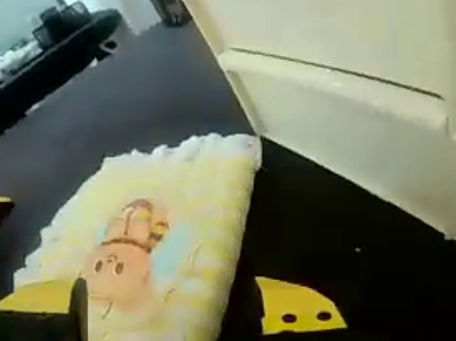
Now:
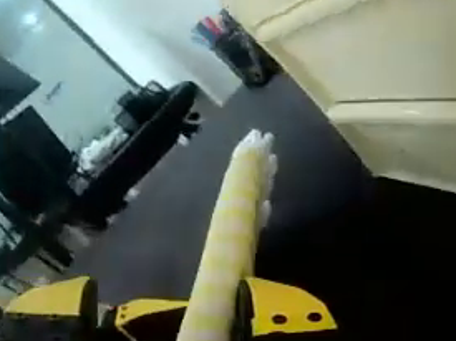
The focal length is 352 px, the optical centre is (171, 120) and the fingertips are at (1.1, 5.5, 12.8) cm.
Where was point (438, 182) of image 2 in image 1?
[322, 159]
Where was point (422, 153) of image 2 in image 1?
[309, 122]
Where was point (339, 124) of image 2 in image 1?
[228, 71]
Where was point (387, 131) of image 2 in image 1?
[276, 90]
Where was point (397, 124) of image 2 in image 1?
[287, 86]
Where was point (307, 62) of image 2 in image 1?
out of view
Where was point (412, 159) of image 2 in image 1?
[298, 127]
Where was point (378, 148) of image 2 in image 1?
[265, 106]
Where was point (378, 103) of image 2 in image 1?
[272, 58]
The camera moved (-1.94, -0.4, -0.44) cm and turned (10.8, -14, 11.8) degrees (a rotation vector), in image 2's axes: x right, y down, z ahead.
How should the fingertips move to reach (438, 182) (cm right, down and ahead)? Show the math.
In image 1: (322, 159)
Lens distortion: too large to triangulate
Depth ≈ 13.9 cm
Right of the camera ≈ 13.6 cm
Down from the camera ≈ 3.2 cm
Offset = (right, down, depth) − fingertips = (13.6, 3.2, 13.9) − (1.1, 5.5, 12.8) = (12.5, -2.3, 1.1) cm
Would the fingertips close on that exact spot? no
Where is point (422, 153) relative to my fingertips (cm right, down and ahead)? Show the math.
In image 1: (309, 122)
Lens distortion: too large to triangulate
Depth ≈ 13.4 cm
Right of the camera ≈ 11.7 cm
Down from the camera ≈ 1.6 cm
Offset = (right, down, depth) − fingertips = (11.7, 1.6, 13.4) − (1.1, 5.5, 12.8) = (10.6, -3.9, 0.6) cm
Would the fingertips close on that exact spot? no
